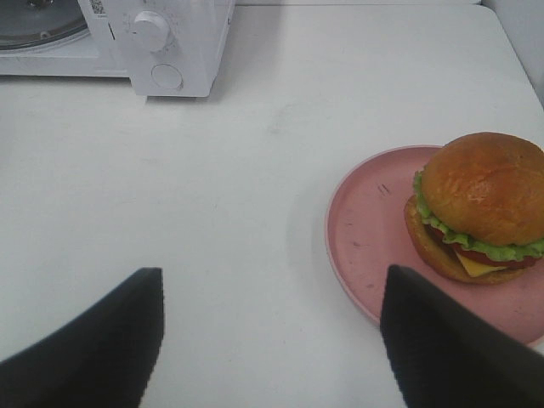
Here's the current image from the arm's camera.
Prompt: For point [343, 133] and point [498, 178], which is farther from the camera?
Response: point [343, 133]

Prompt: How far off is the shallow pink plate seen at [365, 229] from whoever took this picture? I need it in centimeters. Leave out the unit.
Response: 38.9

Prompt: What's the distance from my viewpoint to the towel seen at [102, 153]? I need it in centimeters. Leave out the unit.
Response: can't see any towel

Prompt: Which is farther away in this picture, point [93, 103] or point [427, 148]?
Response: point [93, 103]

